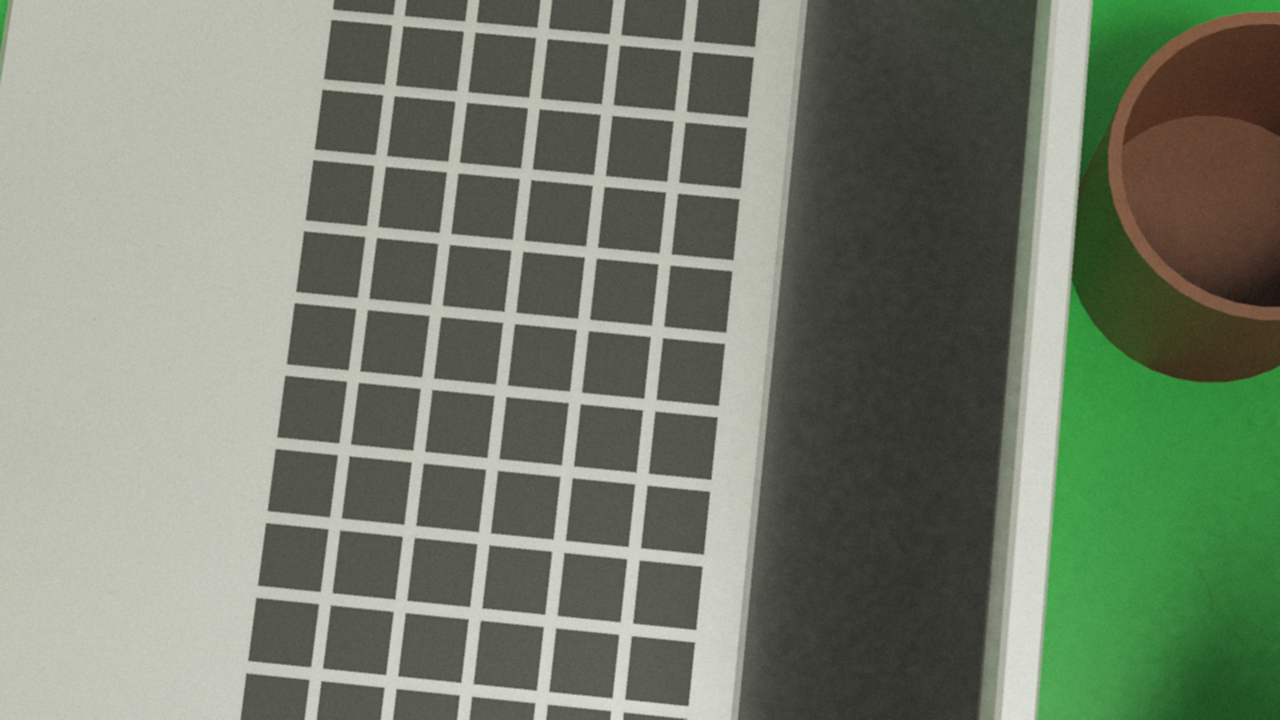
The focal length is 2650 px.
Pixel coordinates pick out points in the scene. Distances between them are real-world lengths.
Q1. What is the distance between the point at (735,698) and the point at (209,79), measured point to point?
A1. approx 21.1 cm

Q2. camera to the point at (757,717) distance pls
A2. The camera is 63.0 cm from the point at (757,717).

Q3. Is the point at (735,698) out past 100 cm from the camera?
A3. no

